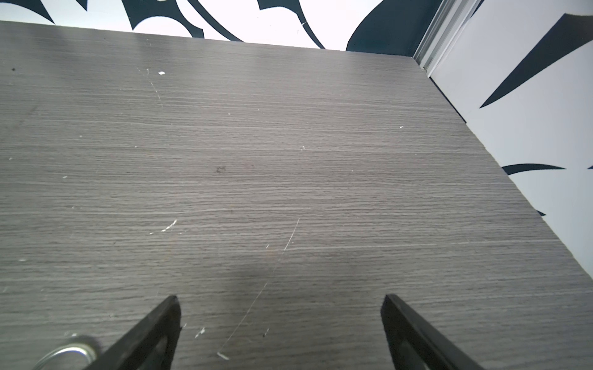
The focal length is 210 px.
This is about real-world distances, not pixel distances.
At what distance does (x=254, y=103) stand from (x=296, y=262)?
18.7 centimetres

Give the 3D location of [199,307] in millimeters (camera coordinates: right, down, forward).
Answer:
(-52, 70, 130)

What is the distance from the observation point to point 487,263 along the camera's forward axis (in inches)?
6.53

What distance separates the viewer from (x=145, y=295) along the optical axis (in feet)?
0.429

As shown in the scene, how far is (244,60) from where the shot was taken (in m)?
0.311

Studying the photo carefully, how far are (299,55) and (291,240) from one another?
298 mm

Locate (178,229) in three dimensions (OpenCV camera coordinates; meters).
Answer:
(-0.079, 0.030, 0.157)

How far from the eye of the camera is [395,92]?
0.302 metres

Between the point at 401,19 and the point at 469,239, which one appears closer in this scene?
the point at 469,239

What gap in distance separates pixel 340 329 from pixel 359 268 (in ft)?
0.136

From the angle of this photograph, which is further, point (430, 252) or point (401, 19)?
point (401, 19)

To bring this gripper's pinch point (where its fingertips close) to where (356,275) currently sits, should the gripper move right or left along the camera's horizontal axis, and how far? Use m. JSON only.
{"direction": "right", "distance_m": 0.054}

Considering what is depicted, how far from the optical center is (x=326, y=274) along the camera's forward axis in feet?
0.487

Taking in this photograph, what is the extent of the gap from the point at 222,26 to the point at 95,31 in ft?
0.631

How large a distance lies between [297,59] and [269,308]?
32.7cm

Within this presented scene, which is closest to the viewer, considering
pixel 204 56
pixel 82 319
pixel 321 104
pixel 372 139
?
pixel 82 319

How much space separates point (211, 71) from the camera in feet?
0.940

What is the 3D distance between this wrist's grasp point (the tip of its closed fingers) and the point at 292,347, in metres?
0.048

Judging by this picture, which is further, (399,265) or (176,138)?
(176,138)

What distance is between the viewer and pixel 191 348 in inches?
4.66

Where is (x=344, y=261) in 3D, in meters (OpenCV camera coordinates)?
(0.046, 0.052, 0.155)

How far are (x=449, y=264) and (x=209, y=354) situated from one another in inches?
7.07

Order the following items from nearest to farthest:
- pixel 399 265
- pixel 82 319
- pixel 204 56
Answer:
pixel 82 319
pixel 399 265
pixel 204 56

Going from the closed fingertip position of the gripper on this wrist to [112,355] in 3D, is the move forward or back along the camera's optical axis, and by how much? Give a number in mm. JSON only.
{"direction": "back", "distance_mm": 31}

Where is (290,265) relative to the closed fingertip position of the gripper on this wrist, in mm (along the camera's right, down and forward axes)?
(6, 2, 55)

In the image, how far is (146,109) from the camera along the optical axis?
229 mm

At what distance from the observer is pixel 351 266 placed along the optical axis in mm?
153
